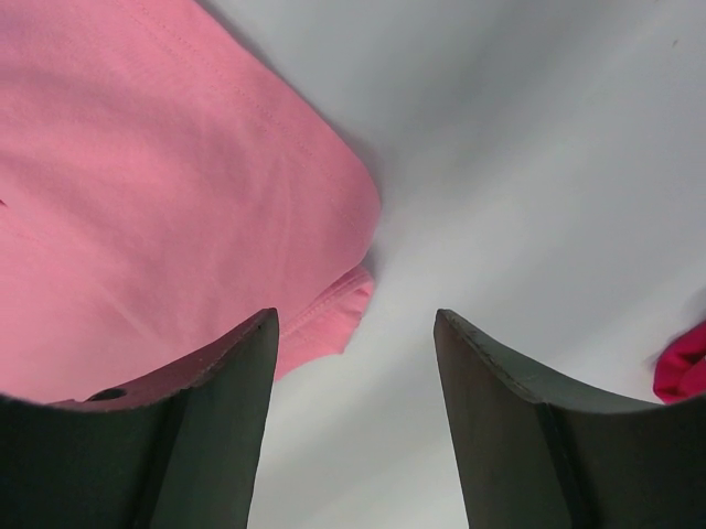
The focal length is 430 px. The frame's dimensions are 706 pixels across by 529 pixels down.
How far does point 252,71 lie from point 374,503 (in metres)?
0.311

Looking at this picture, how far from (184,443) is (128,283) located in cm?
19.5

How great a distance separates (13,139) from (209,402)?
200 mm

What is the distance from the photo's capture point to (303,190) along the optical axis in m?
0.211

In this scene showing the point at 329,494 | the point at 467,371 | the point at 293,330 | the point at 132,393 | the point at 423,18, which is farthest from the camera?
the point at 329,494

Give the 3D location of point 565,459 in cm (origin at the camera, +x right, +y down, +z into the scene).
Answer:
(3.0, 2.8, 6.1)

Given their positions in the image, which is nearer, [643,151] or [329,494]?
[643,151]

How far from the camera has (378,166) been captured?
20.6 cm

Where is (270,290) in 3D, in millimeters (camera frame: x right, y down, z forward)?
(-48, 13, 238)

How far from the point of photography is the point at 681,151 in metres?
0.194

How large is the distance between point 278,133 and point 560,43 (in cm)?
12.6

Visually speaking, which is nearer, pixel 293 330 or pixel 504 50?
pixel 504 50

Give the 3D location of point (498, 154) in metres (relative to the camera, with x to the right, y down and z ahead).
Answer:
(0.065, -0.053, 0.200)

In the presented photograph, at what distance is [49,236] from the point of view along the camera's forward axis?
0.745 ft

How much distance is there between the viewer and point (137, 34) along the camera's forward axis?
0.181 metres

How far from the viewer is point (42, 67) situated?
0.618 feet

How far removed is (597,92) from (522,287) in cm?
10.1

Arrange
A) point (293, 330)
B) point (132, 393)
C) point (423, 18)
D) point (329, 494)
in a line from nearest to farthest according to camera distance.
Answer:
1. point (132, 393)
2. point (423, 18)
3. point (293, 330)
4. point (329, 494)

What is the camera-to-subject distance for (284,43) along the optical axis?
183 mm

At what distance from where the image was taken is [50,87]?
0.630ft

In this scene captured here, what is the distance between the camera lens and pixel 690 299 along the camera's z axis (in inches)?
9.06

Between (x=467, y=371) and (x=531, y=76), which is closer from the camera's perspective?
(x=467, y=371)

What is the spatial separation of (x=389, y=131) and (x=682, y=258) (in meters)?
0.164
